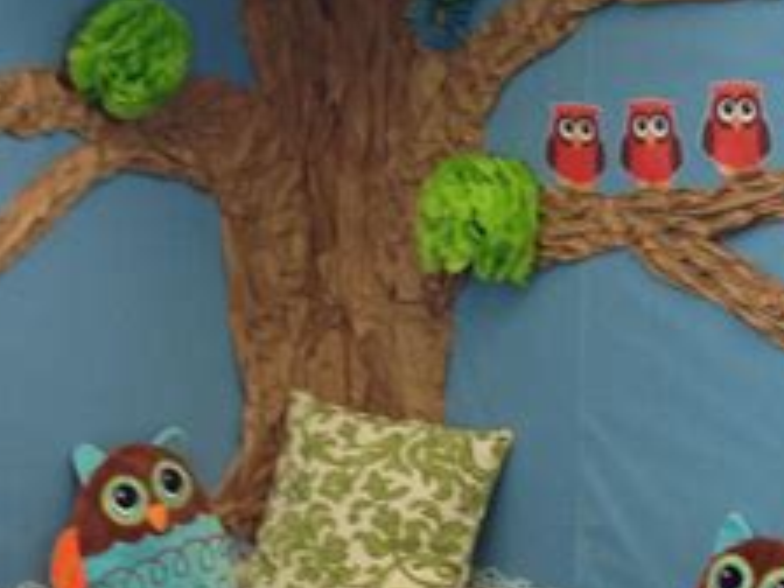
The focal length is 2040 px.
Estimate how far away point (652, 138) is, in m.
3.148
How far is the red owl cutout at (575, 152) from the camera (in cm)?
327.3
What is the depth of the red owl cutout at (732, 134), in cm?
302.3
